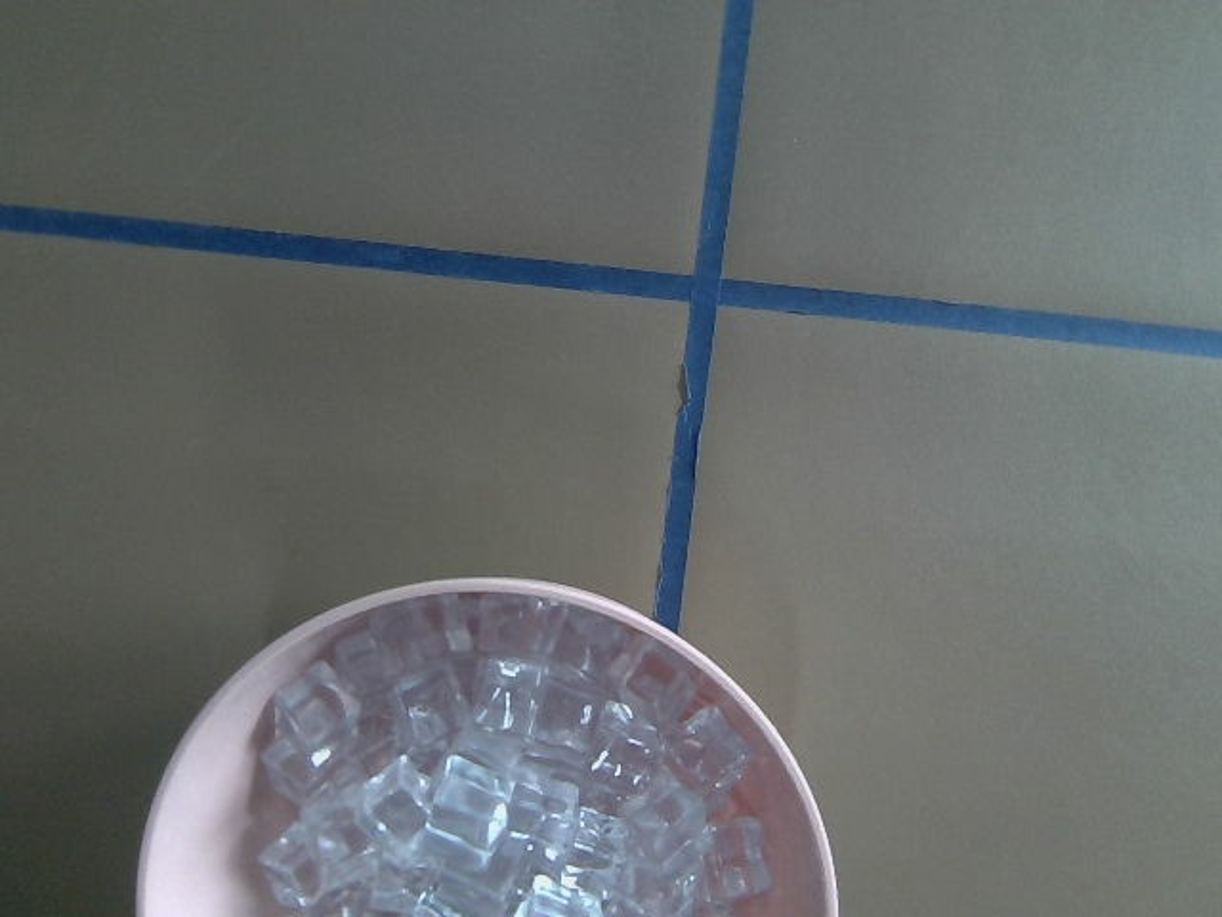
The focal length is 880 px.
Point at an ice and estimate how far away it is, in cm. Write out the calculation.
Position in the image: (736, 870)
Edge pixels: (705, 864), (761, 855)
Size in the image = √((761 − 705)² + (864 − 855)²) = 57 px
Actual size ≈ 1.9 cm
Distance = focal length × actual size ÷ size in the image = 880 × 1.9 ÷ 57 = 29.3 cm
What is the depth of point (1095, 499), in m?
0.336
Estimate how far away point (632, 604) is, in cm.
34.3
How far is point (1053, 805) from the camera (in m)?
0.345
